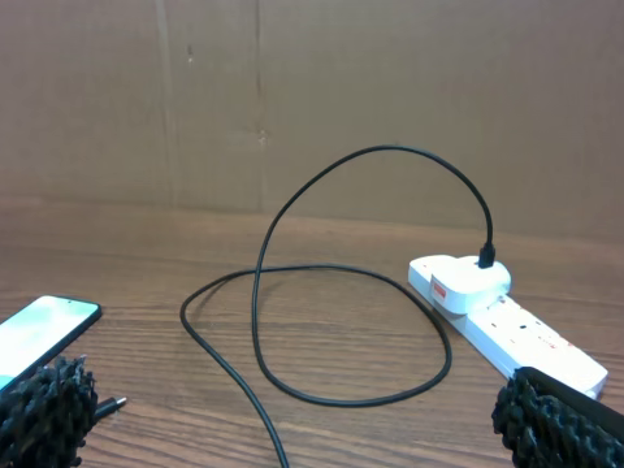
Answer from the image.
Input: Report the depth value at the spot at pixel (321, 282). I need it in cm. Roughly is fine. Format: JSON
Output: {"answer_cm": 48}
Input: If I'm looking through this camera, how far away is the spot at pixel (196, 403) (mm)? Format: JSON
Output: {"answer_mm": 319}
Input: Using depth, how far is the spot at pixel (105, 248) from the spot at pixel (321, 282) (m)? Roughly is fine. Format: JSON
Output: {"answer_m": 0.29}
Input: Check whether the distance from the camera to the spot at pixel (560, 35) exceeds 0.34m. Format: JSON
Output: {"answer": true}
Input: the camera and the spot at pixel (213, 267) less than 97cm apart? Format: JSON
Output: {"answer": true}
